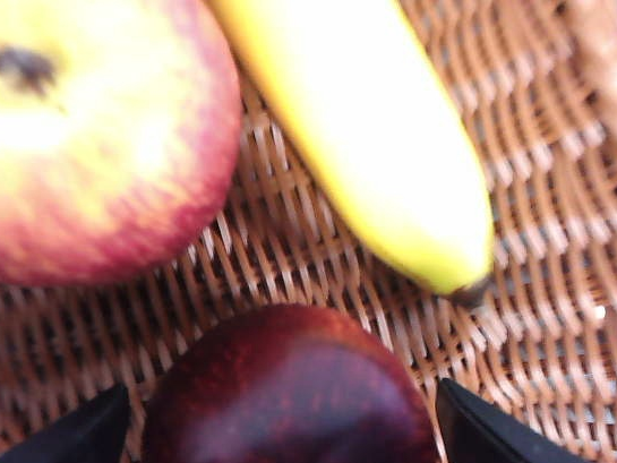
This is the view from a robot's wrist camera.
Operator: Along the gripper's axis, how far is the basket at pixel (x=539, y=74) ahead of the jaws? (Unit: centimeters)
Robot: Around 2.4 centimeters.
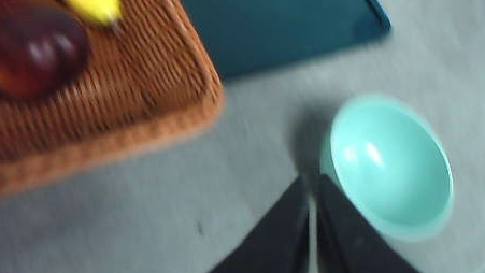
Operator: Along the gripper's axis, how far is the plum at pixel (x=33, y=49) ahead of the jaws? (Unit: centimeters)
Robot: Around 17.1 centimeters.
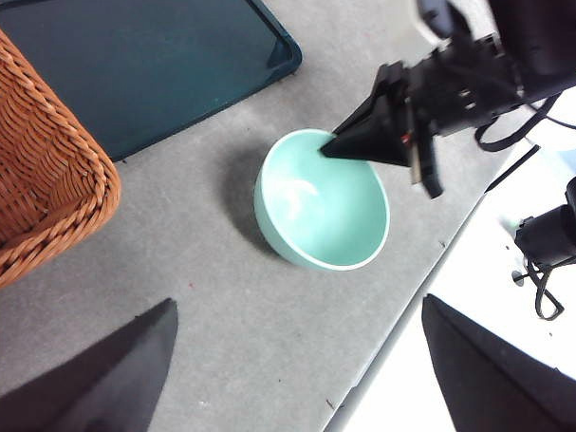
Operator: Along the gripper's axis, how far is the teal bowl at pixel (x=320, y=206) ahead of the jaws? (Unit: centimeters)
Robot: Around 27.0 centimeters.
